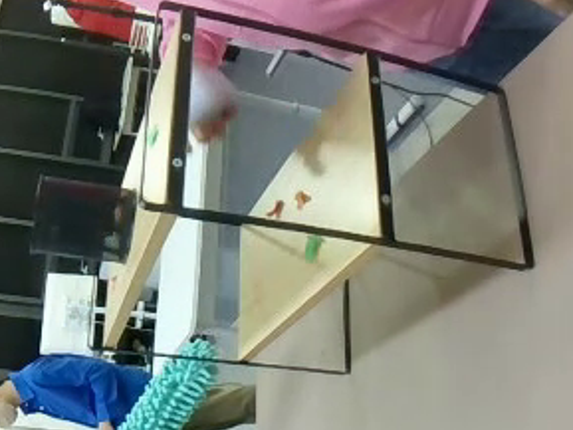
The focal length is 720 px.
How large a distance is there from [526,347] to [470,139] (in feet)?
0.81

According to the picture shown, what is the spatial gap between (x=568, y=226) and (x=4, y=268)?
550.4 cm

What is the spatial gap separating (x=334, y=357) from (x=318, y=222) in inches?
13.63

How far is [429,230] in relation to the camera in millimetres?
813

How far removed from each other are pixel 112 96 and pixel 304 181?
5.73 m

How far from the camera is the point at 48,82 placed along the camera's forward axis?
20.045ft

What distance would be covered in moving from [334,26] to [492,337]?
0.38 m

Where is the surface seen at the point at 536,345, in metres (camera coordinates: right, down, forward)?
(0.222, 0.110, 0.606)

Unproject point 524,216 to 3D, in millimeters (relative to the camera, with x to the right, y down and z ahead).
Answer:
(223, -3, 657)

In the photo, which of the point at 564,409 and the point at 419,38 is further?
the point at 419,38

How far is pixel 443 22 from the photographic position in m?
0.81

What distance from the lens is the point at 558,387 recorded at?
22.29 inches

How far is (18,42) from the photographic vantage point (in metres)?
6.18

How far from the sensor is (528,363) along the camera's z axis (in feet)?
2.01

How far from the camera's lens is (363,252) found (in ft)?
2.04

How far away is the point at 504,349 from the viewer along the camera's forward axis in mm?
649

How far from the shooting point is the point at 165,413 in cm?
101.4

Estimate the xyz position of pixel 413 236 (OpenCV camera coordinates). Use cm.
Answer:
(14.9, 2.3, 84.0)

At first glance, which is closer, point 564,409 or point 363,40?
point 564,409

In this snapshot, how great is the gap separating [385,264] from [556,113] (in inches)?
13.22
